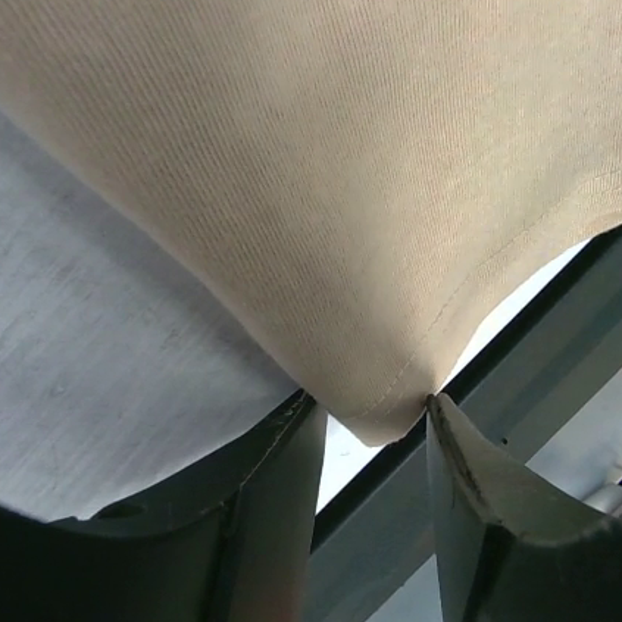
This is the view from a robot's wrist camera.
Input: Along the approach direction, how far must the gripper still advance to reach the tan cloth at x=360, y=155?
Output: 0.3 inches
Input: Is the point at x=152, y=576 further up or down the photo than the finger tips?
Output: down
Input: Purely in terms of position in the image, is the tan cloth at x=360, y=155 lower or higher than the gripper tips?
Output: higher
